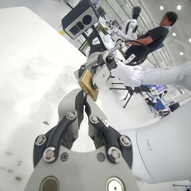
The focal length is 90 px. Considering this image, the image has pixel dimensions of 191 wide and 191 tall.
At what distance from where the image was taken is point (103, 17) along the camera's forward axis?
12.887 ft

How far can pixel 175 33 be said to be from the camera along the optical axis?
3982mm

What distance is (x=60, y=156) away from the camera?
0.182ft

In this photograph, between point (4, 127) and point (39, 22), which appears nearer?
point (4, 127)

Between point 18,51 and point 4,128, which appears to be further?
point 18,51

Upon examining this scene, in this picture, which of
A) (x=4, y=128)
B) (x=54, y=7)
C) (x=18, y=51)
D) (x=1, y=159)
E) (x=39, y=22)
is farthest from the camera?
(x=54, y=7)

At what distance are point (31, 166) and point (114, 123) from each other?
1814 mm

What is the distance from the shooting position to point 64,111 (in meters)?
0.092

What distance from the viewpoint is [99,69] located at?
0.150 m

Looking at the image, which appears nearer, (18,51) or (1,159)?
(1,159)

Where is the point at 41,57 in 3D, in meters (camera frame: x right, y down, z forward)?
(-0.205, -0.145, 0.306)

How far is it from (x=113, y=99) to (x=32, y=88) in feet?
7.412

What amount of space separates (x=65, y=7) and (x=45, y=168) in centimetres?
572.3

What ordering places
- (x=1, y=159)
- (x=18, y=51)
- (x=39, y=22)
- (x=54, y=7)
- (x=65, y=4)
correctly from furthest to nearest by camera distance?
(x=65, y=4)
(x=54, y=7)
(x=39, y=22)
(x=18, y=51)
(x=1, y=159)

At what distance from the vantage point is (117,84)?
10.298ft

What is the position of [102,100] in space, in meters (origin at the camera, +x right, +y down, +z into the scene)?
(0.138, 0.118, 1.881)

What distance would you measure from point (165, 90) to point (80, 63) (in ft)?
19.608

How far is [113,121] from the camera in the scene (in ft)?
6.057

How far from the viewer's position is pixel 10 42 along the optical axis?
0.765 feet

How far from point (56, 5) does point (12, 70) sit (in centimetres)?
461.2

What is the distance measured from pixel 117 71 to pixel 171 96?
580.9 centimetres

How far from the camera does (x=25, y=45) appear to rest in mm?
275

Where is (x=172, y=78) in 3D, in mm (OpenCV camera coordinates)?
(363, -80, 429)
